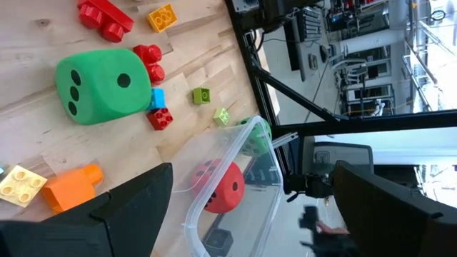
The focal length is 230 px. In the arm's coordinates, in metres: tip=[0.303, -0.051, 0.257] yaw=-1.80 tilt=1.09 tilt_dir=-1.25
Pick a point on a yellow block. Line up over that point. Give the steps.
Yellow block: pixel (23, 183)
Where the gripper would land: (31, 166)
Offset right in the picture ≈ -0.012 m
Offset up in the picture ≈ -0.016 m
Picture right, in the arm's axes = (cos(yaw), sin(yaw)) = (cos(-1.80), sin(-1.80)) = (-0.227, -0.974)
Picture up, in the arm's axes = (-sin(yaw), cos(yaw)) = (0.974, -0.227)
Move = offset right × picture right + offset up × picture up = -0.012 × (-0.227, -0.974) + (-0.016) × (0.974, -0.227) = (-0.013, 0.015) m
New position = tip + move = (0.303, -0.051) + (-0.013, 0.015) = (0.290, -0.036) m
Length of the move = √((-0.013)² + 0.015²) = 0.01985 m
Lined up before moving (within 0.02 m)? 0.01985 < 0.02, so yes
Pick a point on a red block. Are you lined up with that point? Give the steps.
Red block: pixel (159, 116)
Where the gripper would land: (31, 166)
Offset right in the picture ≈ 0.157 m
Offset up in the picture ≈ 0.080 m
Picture right, in the arm's axes = (cos(yaw), sin(yaw)) = (cos(-1.80), sin(-1.80)) = (-0.227, -0.974)
Picture up, in the arm's axes = (-sin(yaw), cos(yaw)) = (0.974, -0.227)
Move = offset right × picture right + offset up × picture up = 0.157 × (-0.227, -0.974) + 0.080 × (0.974, -0.227) = (0.042, -0.171) m
New position = tip + move = (0.303, -0.051) + (0.042, -0.171) = (0.345, -0.222) m
Length of the move = √(0.042² + (-0.171)²) = 0.176 m
Lined up (within 0.02 m)? 0.176 ≥ 0.02, so no
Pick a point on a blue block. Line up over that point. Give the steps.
Blue block: pixel (158, 93)
Where the gripper would land: (31, 166)
Offset right in the picture ≈ 0.144 m
Offset up in the picture ≈ 0.114 m
Picture right, in the arm's axes = (cos(yaw), sin(yaw)) = (cos(-1.80), sin(-1.80)) = (-0.227, -0.974)
Picture up, in the arm's axes = (-sin(yaw), cos(yaw)) = (0.974, -0.227)
Move = offset right × picture right + offset up × picture up = 0.144 × (-0.227, -0.974) + 0.114 × (0.974, -0.227) = (0.078, -0.166) m
New position = tip + move = (0.303, -0.051) + (0.078, -0.166) = (0.381, -0.217) m
Length of the move = √(0.078² + (-0.166)²) = 0.183 m
Lined up before moving (within 0.02 m)? 0.183 ≥ 0.02, so no
